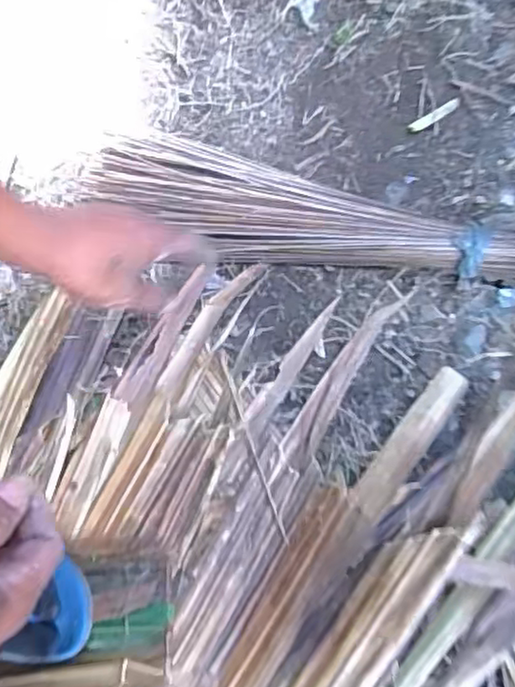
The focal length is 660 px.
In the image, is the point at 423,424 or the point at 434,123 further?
the point at 434,123

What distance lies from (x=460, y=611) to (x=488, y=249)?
1.227 ft

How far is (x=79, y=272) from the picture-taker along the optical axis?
17.34 inches

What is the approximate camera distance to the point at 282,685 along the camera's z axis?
60.5cm

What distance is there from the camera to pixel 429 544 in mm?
548

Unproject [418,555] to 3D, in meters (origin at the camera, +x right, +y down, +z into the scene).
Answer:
(0.137, 0.180, 0.551)

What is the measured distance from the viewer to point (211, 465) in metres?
0.663

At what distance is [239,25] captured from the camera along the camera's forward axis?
89.4 centimetres

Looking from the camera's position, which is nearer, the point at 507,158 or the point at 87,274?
the point at 87,274

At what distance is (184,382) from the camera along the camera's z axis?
2.331ft

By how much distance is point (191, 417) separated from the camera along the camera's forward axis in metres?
0.686

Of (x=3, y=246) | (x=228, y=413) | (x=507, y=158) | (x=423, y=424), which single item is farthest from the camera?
(x=507, y=158)

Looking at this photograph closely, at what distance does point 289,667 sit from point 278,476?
0.176m

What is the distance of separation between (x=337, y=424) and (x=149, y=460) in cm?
20.3

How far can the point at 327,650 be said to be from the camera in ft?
1.945

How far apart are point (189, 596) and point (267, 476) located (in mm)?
140

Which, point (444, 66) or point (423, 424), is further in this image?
point (444, 66)

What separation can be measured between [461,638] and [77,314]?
52.8 centimetres

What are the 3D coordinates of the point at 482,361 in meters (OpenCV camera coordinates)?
(0.249, 0.020, 0.720)

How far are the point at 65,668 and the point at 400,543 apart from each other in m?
0.350

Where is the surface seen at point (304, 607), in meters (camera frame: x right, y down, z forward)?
(0.045, 0.248, 0.614)

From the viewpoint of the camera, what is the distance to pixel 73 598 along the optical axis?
2.152 ft

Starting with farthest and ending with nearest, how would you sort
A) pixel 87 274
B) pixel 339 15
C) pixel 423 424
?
pixel 339 15, pixel 423 424, pixel 87 274
